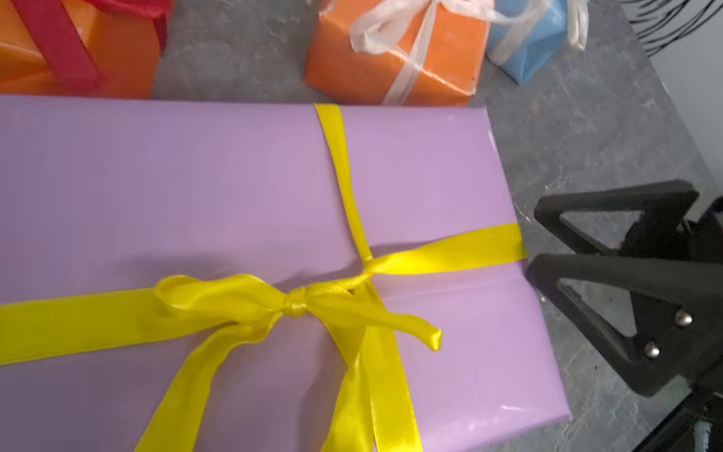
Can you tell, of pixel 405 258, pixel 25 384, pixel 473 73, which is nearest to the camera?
pixel 25 384

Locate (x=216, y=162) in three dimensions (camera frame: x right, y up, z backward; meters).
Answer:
(-0.062, 0.025, -0.164)

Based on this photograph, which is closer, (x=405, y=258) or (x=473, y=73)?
(x=405, y=258)

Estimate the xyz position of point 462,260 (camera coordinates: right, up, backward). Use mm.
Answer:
(50, -17, -185)

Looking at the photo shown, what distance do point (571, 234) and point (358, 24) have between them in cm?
20.1

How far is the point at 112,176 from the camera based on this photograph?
0.149 m

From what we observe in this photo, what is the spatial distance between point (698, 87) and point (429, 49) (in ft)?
1.659

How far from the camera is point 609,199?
0.716 feet

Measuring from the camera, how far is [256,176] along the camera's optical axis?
167 mm

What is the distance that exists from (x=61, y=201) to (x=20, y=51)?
8.5 cm

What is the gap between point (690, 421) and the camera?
368 millimetres

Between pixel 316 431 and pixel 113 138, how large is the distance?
136mm

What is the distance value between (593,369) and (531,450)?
0.103 meters

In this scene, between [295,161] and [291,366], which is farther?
[295,161]

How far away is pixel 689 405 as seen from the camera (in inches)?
6.70

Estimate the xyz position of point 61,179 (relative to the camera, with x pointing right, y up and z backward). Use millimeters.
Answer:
(-113, 16, -143)

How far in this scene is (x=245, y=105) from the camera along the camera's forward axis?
7.06 inches

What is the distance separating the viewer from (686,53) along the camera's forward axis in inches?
21.99

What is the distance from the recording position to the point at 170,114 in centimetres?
16.4

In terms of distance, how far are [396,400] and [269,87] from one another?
274mm

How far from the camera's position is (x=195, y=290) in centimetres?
12.9

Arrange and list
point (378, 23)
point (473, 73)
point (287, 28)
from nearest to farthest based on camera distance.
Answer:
point (378, 23), point (473, 73), point (287, 28)

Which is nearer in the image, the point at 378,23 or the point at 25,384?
the point at 25,384
